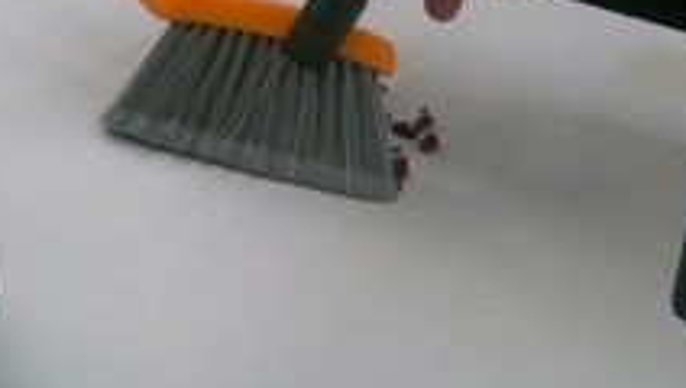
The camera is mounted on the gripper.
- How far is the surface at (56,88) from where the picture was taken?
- 14.0 inches
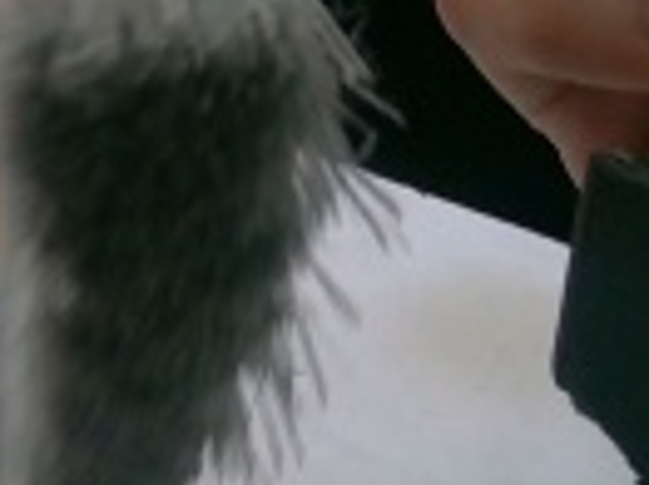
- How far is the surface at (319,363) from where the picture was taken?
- 15.1 inches
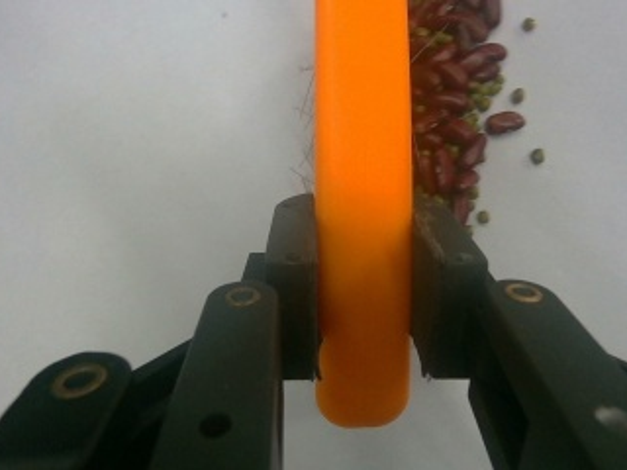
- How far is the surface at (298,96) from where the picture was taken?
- 6.8 inches
